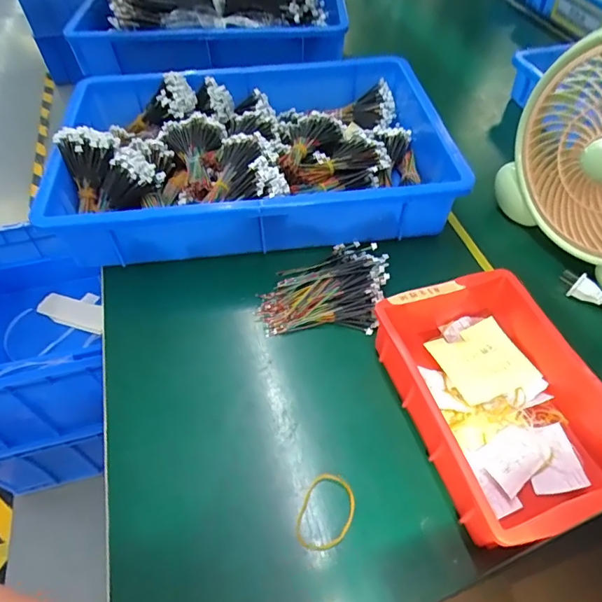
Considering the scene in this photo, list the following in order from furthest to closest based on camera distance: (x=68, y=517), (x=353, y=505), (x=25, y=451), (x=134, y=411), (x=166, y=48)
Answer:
(x=68, y=517) > (x=25, y=451) > (x=166, y=48) > (x=134, y=411) > (x=353, y=505)

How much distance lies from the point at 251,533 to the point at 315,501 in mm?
52

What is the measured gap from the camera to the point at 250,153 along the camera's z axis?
1.768ft

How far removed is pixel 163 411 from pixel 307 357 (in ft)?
0.451

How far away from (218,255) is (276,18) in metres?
0.481

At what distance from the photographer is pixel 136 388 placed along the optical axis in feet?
1.307

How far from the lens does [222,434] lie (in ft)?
1.253

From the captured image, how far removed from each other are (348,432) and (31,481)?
990 millimetres

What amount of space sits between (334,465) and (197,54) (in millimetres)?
724

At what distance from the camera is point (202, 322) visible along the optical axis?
17.96 inches

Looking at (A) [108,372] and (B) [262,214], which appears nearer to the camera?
(A) [108,372]

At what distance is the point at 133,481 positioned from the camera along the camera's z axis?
0.350 metres

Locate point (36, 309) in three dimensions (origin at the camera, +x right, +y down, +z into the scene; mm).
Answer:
(-598, 20, 1032)

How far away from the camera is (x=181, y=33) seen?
740mm

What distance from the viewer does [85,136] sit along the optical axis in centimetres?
49.5

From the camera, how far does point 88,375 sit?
2.625ft

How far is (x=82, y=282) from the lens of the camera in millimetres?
1054

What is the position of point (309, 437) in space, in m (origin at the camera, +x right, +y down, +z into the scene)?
(0.007, 0.114, 0.382)

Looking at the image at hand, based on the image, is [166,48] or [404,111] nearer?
[404,111]

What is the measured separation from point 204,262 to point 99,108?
1.086 feet

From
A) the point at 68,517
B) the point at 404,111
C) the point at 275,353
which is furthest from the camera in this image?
the point at 68,517

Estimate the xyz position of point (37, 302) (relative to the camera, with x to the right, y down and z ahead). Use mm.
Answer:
(-605, 4, 1050)

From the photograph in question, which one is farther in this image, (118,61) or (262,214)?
(118,61)
